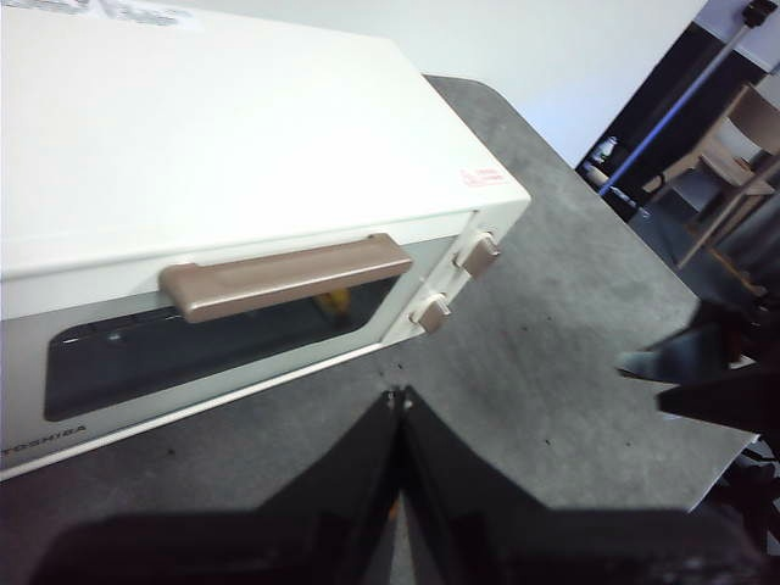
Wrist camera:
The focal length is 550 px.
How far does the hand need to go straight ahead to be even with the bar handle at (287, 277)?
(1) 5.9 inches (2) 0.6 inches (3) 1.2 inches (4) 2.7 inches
1
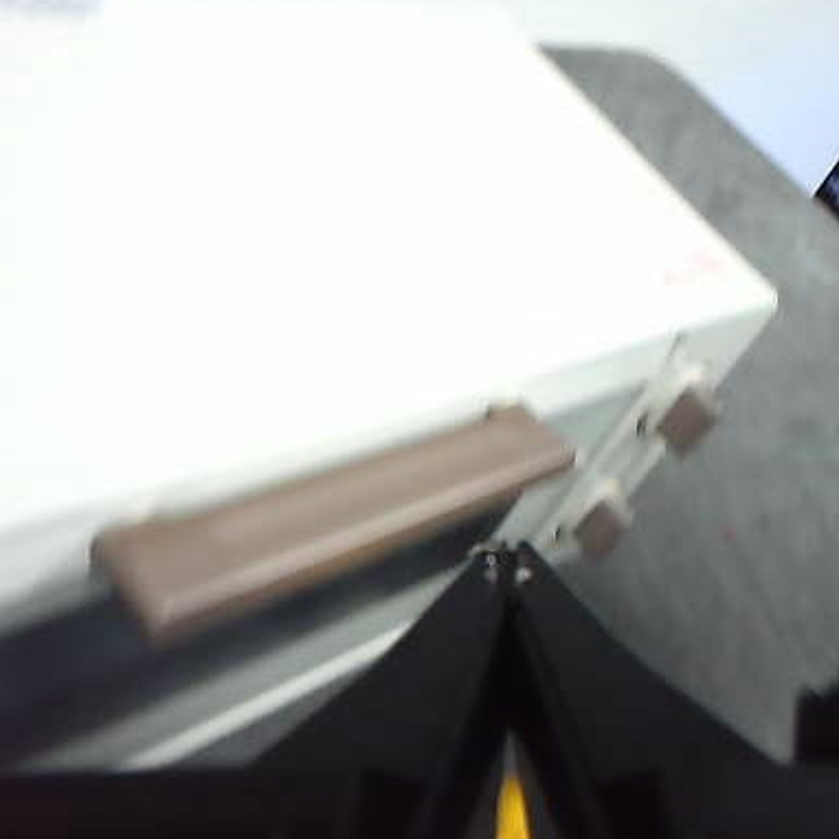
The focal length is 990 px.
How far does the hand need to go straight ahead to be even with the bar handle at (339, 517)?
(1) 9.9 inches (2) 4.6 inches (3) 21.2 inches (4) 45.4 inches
2
